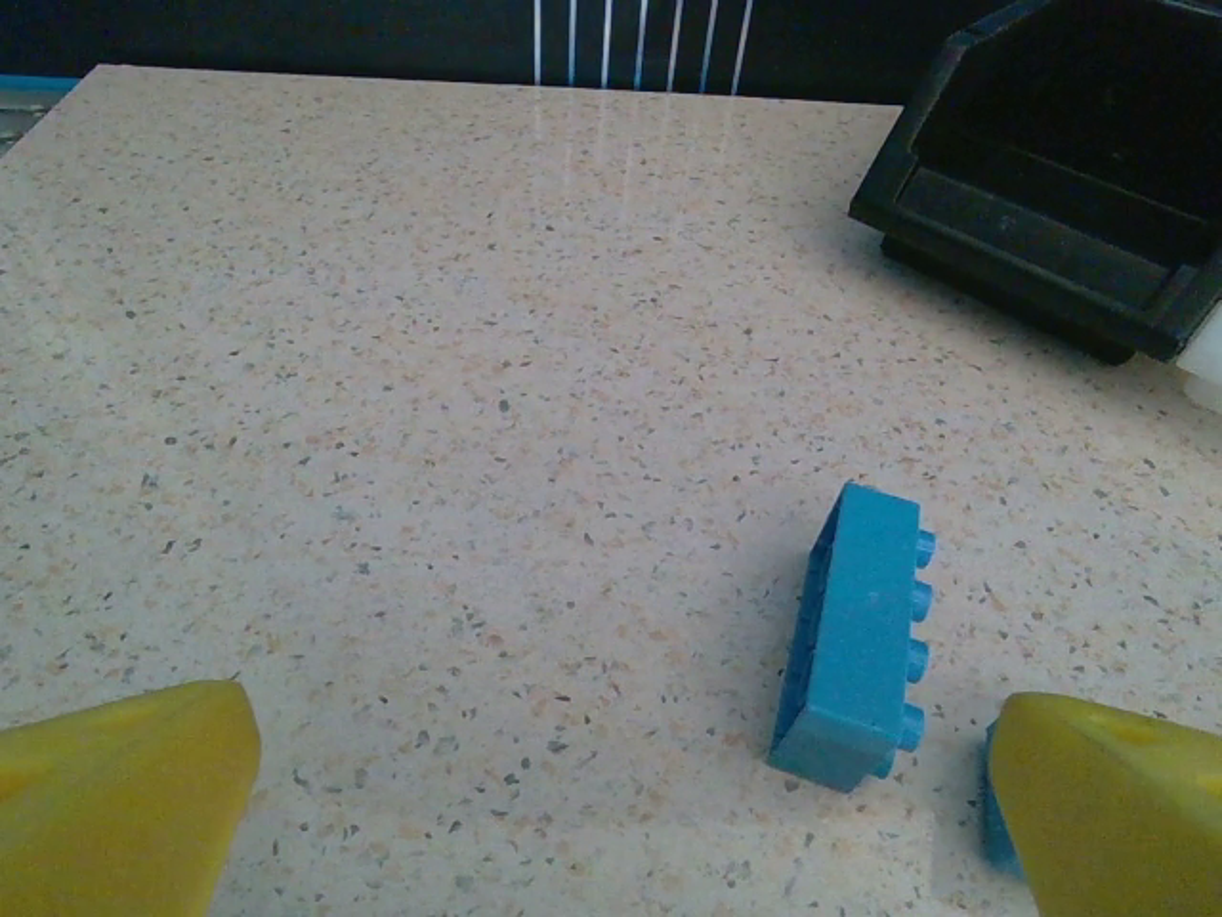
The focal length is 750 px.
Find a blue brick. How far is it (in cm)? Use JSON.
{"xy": [860, 637], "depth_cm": 15.6}
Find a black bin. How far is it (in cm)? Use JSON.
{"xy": [1070, 191], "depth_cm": 34.1}
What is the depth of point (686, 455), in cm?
22.9
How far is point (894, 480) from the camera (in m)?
0.23
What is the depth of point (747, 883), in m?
0.15
